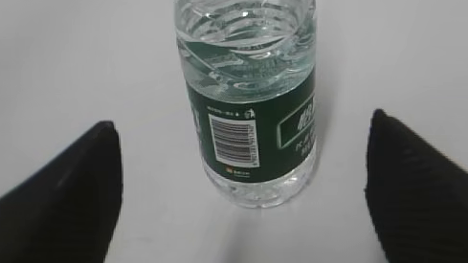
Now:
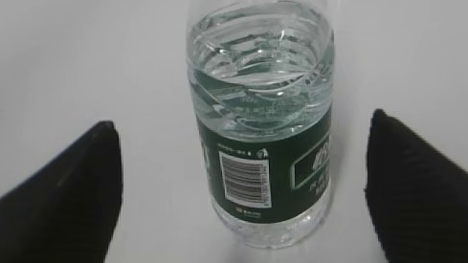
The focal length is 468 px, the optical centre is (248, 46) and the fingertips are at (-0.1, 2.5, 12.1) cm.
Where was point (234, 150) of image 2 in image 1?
[223, 112]
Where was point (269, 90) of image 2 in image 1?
[253, 51]
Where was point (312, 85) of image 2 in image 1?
[295, 49]
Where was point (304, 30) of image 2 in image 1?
out of view
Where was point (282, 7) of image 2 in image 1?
out of view
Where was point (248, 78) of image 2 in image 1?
[235, 43]
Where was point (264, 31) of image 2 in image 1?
out of view
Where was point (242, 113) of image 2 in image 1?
[230, 77]
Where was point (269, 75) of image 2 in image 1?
[255, 40]
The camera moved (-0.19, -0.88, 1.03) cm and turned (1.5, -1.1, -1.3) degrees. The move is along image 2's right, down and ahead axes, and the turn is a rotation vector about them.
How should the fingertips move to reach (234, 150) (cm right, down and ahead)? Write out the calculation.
Same point in image 1: (223, 112)
Lens distortion: small
Without the rotation = (223, 112) rotated by (-1.5, 1.1, 1.3) degrees = (230, 124)
Shift in y = 124 − 150 = -26 px
Pixels from centre = 124 − 46 = 78 px
Depth = (focal length × move down − pixels from centre × move ahead) ÷ shift = (468 × (-0.88) − 78 × 1.03) ÷ (-26) = (-411.84 − 80.34) ÷ (-26) = -492.18 ÷ (-26) = 18.9 cm
Right of the camera = (x − centre x) × depth ÷ focal length = (234 − 248) × 18.9 ÷ 468 = -0.6 cm
Down from the camera = (y − centre y) × depth ÷ focal length = (150 − 46) × 18.9 ÷ 468 = 4.2 cm
Offset = (right, down, depth) − fingertips = (-0.6, 4.2, 18.9) − (-0.1, 2.5, 12.1) = (-0.5, 1.7, 6.8) cm
Would closing now pinch that exact spot? no
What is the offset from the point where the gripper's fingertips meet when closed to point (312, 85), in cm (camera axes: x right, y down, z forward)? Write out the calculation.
Same point in image 1: (295, 49)
Lens distortion: small
Without the rotation = (295, 49) rotated by (-1.5, 1.1, 1.3) degrees = (304, 62)
Shift in y = 62 − 85 = -23 px
Pixels from centre = 62 − 46 = 16 px
Depth = (focal length × move down − pixels from centre × move ahead) ÷ shift = (468 × (-0.88) − 16 × 1.03) ÷ (-23) = (-411.84 − 16.48) ÷ (-23) = -428.32 ÷ (-23) = 18.6 cm
Right of the camera = (x − centre x) × depth ÷ focal length = (312 − 248) × 18.6 ÷ 468 = 2.5 cm
Down from the camera = (y − centre y) × depth ÷ focal length = (85 − 46) × 18.6 ÷ 468 = 1.6 cm
Offset = (right, down, depth) − fingertips = (2.5, 1.6, 18.6) − (-0.1, 2.5, 12.1) = (2.6, -0.9, 6.5) cm
Would closing now pinch that exact spot? no
